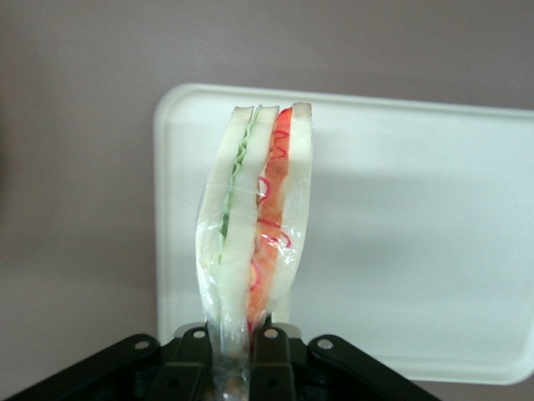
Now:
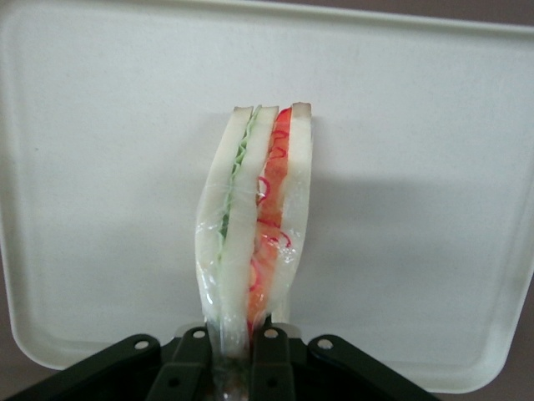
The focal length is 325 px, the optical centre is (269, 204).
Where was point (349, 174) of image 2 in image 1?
[425, 219]
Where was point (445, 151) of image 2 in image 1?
[500, 202]
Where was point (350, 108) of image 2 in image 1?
[429, 171]
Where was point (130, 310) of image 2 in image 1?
hidden
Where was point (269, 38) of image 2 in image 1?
[372, 121]
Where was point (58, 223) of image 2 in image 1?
hidden
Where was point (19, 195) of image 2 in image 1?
[172, 236]
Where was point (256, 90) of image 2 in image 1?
[360, 159]
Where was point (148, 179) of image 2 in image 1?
hidden
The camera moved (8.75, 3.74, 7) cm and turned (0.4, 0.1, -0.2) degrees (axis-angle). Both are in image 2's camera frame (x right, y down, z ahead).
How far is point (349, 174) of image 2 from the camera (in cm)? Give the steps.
In image 1: (425, 219)
Lens distortion: small
Corrected for the turn = (425, 219) rotated by (-0.4, -0.1, 0.2) degrees = (424, 222)
Disparity in x = 424 - 349 = 75 px
Pixels from centre = 424 - 269 = 155 px
Depth = (focal length * move right - pixels from centre * move ahead) / disparity = (325 * 8.75 - 155 * 7) / 75 = (2843.75 - 1085) / 75 = 1758.75 / 75 = 23.4 cm
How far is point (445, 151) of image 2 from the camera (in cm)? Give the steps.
In image 1: (500, 202)
Lens distortion: small
Corrected for the turn = (500, 202) rotated by (-0.4, -0.1, 0.2) degrees = (499, 205)
Disparity in x = 499 - 445 = 54 px
Pixels from centre = 499 - 269 = 230 px
Depth = (focal length * move right - pixels from centre * move ahead) / disparity = (325 * 8.75 - 230 * 7) / 54 = (2843.75 - 1610) / 54 = 1233.75 / 54 = 22.8 cm
